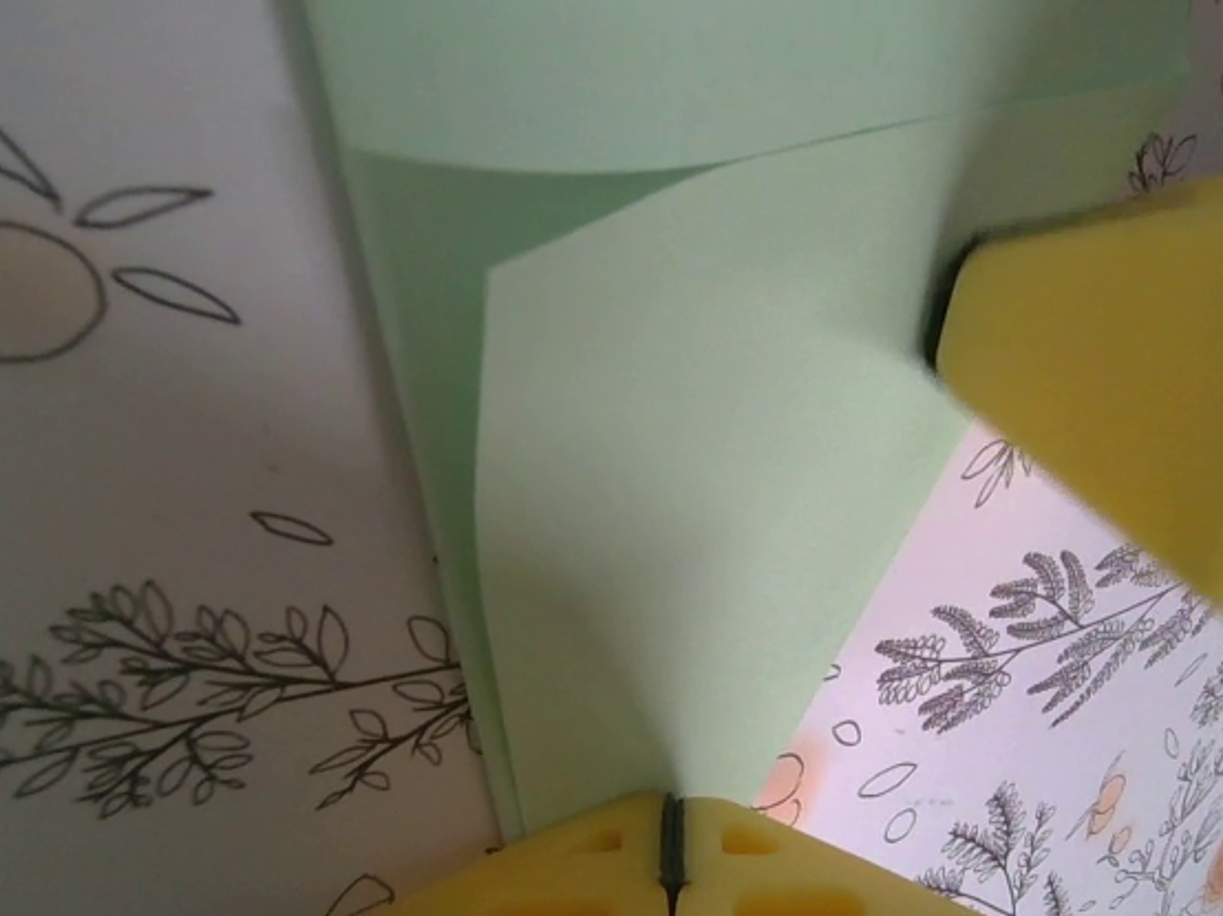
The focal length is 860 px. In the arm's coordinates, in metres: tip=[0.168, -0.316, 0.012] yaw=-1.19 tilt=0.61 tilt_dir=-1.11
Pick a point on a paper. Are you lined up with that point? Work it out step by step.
Paper: pixel (667, 546)
Where the gripper would land if lowered vertically: (659, 831)
Gap right in the image ≈ 0.001 m
Gap up in the image ≈ 0.035 m
Image right, in the arm's axes = (cos(yaw), sin(yaw)) = (cos(-1.19), sin(-1.19)) = (0.372, -0.928)
Image up, in the arm's axes = (-sin(yaw), cos(yaw)) = (0.928, 0.372)
Move = gap right × image right + gap up × image up = 0.001 × (0.372, -0.928) + 0.035 × (0.928, 0.372) = (0.033, 0.012) m
New position = tip + move = (0.168, -0.316) + (0.033, 0.012) = (0.201, -0.304) m
Distance to move = √(0.033² + 0.012²) = 0.035 m
Lined up (within 0.02 m)? 0.035 ≥ 0.02, so no
